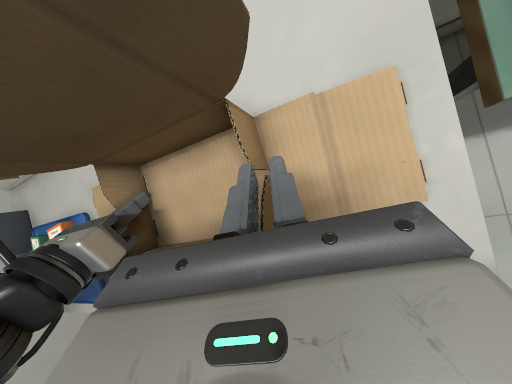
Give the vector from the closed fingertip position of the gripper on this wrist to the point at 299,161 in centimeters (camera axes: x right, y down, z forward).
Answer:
(4.7, -2.0, 7.7)

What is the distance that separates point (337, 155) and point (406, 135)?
0.064 meters

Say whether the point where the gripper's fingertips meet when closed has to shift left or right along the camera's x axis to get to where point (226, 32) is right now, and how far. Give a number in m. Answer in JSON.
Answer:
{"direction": "left", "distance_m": 0.022}

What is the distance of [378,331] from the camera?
0.037m

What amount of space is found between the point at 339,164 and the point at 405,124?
69mm

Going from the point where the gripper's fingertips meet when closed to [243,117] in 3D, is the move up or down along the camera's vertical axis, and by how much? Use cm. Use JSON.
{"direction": "up", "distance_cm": 6.5}

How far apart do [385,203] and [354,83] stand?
0.131m

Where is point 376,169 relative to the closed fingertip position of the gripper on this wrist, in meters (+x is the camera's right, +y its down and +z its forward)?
(0.121, -0.007, 0.048)

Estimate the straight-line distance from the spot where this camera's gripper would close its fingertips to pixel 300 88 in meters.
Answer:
0.136

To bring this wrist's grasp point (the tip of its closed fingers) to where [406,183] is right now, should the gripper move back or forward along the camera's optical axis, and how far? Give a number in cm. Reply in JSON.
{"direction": "forward", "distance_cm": 3.9}

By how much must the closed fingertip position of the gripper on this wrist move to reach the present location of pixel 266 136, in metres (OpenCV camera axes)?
(0.008, -0.054, 0.090)

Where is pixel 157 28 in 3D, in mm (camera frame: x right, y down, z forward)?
(-48, -80, 93)

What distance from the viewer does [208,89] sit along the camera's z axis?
0.156m

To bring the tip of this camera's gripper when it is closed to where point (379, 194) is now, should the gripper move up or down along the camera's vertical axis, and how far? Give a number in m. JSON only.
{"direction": "down", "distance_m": 0.020}

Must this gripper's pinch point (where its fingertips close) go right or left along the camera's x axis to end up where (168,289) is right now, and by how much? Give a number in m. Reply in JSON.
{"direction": "left", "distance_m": 0.033}

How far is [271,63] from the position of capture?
234mm

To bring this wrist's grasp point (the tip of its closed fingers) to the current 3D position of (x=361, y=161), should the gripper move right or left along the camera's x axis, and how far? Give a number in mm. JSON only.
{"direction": "right", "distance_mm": 108}

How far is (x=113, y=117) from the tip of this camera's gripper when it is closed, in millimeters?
136

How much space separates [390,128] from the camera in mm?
192

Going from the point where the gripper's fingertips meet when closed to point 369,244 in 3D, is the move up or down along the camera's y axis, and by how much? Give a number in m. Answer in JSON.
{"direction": "down", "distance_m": 0.032}
